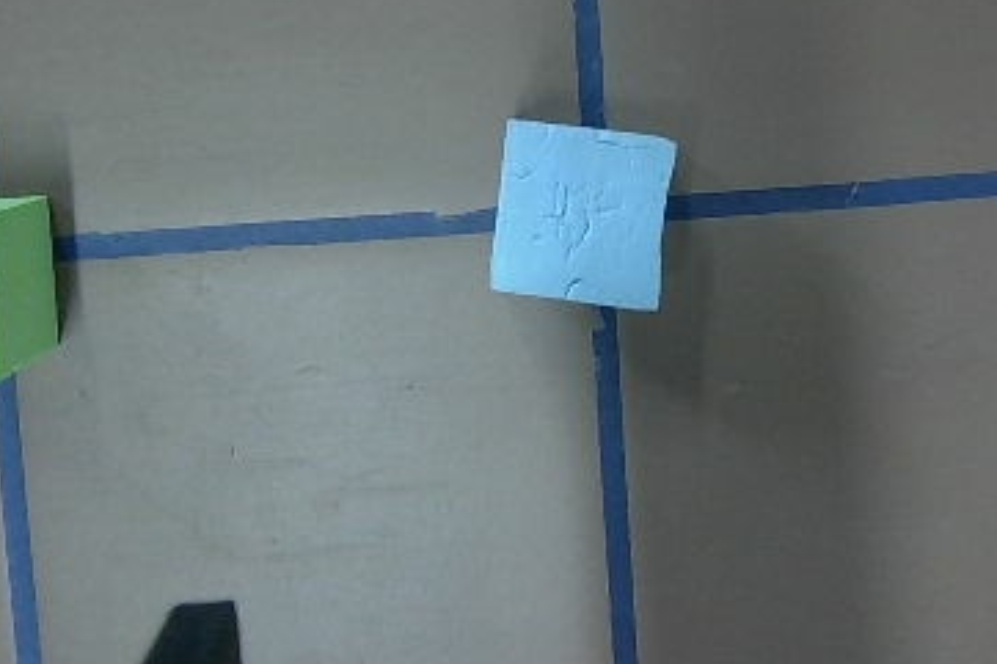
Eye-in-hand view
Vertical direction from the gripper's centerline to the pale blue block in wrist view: up
